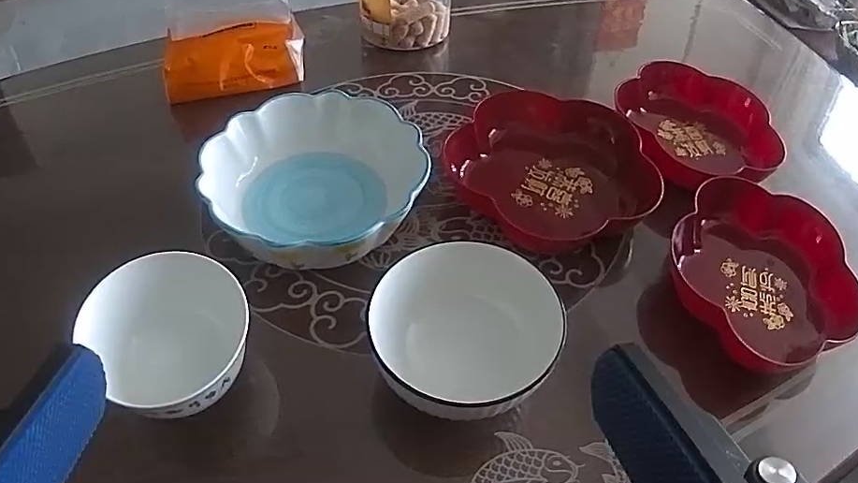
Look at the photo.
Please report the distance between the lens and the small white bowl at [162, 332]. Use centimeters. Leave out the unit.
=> 35.5
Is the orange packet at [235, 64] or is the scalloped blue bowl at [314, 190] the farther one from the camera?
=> orange packet
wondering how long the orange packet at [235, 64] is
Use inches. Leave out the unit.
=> 5.9
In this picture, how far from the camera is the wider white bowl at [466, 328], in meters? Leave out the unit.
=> 0.341
